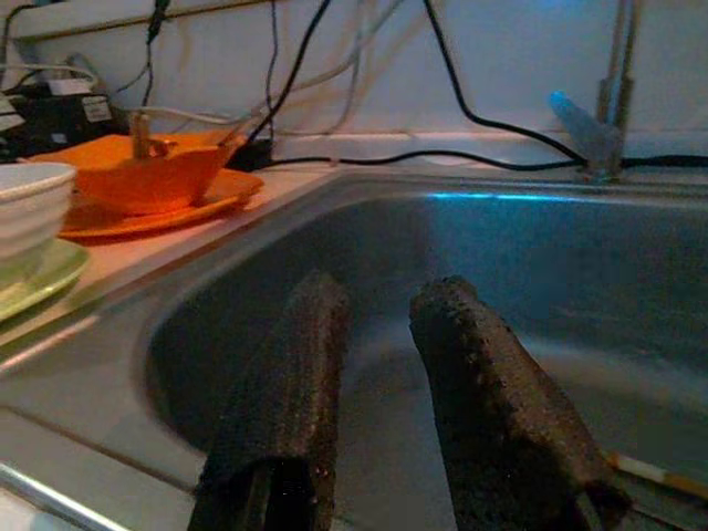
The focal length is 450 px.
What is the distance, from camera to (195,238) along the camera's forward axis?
1.144ft

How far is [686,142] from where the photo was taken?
40.2 cm

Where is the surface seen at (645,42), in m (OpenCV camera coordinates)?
(0.255, -0.191, 0.385)

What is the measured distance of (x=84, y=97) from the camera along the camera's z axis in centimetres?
63.4

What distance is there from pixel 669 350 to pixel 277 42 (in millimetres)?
514

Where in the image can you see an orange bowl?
(156, 178)

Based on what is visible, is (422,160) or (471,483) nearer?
(471,483)

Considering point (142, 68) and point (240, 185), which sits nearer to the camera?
point (240, 185)

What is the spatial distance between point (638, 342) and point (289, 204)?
1.097ft

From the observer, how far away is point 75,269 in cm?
25.9

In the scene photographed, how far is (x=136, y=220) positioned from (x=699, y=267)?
46.3 centimetres

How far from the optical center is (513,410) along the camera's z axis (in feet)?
0.200

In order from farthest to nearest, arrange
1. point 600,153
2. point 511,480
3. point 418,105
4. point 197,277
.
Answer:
point 418,105, point 600,153, point 197,277, point 511,480

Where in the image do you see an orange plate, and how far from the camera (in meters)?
(222, 199), 0.386 meters

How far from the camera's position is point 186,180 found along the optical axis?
38.8 cm

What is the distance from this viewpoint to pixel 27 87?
25.05 inches

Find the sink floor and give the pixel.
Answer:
[387,431]

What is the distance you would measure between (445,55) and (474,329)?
384mm

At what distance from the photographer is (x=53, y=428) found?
163mm

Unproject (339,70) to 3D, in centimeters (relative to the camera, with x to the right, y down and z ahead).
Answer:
(-1.6, -21.7, 50.3)
